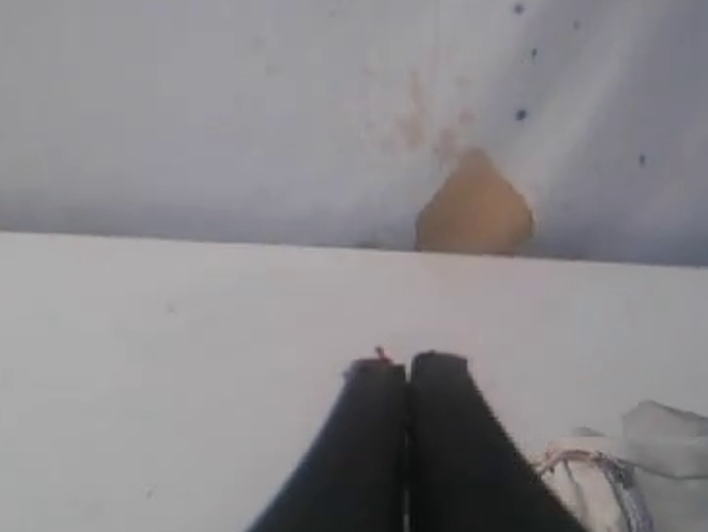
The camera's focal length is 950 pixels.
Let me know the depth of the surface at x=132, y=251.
0.932 m
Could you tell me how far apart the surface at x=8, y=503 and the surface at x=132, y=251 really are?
0.287 m
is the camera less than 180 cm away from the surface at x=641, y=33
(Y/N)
Y
